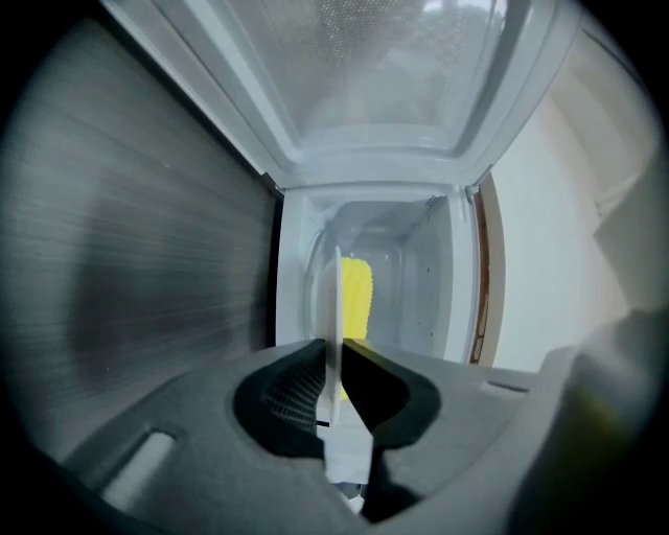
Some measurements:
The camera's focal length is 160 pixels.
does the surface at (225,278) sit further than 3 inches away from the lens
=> Yes
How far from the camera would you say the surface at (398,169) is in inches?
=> About 5 inches
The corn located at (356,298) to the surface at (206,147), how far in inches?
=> About 7 inches
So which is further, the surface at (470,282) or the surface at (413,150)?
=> The surface at (470,282)
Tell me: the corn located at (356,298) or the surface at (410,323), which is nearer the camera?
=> The corn located at (356,298)
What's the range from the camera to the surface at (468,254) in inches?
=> About 6 inches
